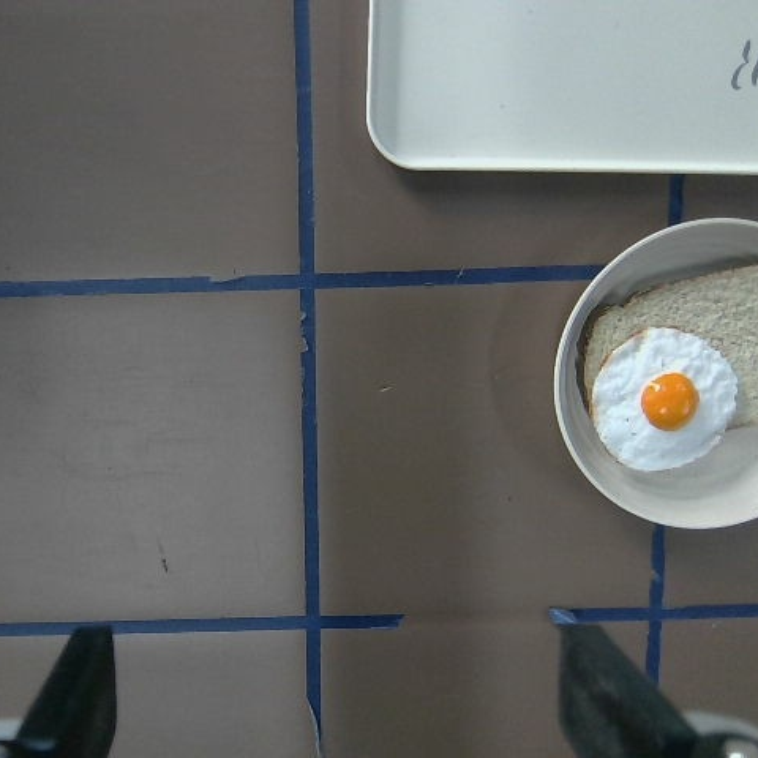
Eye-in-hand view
Prompt: Is the fried egg positioned to the left or right of the gripper in this frame?
Response: right

Prompt: How deep is the fried egg relative to the fingertips, in the gripper's pointing direction (cm)? Digits only.
Response: 30.3

Prompt: From the hand camera, give the fried egg's vertical offset from the gripper centerline. (in cm)
Response: 2.0 up

